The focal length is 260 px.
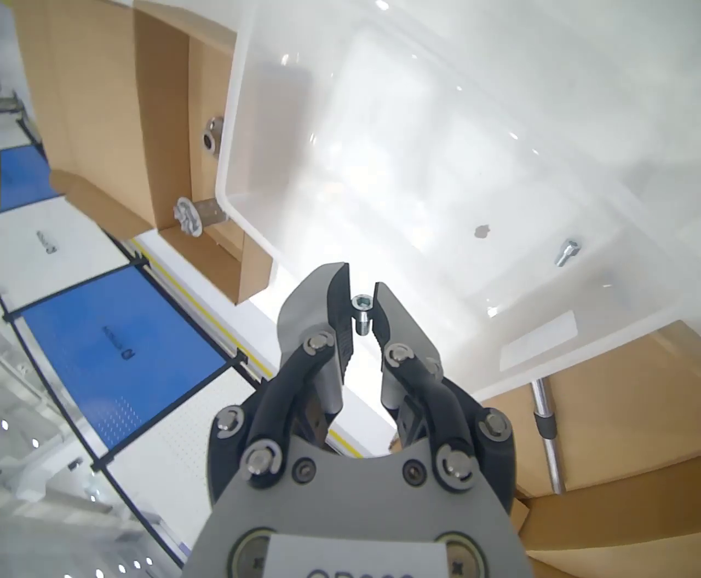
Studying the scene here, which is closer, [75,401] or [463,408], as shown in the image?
[463,408]

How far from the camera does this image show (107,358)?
1640 mm

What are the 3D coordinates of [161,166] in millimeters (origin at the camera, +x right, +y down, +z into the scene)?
(-274, -184, 372)

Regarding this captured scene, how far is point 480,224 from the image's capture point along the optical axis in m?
0.22

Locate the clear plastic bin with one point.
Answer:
[240,180]

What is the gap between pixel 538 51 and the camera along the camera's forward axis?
6.10 inches

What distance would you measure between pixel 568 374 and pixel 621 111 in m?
0.21

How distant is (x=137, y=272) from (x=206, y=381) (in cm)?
108.2

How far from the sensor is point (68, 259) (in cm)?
202.7

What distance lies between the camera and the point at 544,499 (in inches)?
11.58

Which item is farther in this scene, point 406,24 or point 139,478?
point 139,478

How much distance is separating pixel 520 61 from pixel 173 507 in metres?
2.05

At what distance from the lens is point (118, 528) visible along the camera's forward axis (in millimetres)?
2538

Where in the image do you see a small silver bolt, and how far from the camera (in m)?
(361, 312), 0.122 m

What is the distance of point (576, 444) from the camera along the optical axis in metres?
0.25

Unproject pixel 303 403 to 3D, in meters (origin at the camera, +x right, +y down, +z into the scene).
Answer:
(-0.014, 0.035, 0.080)

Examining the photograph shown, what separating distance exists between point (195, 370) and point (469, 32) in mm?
2130

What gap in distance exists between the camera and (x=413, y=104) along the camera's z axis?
20.7 cm

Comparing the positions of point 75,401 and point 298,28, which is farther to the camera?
point 75,401
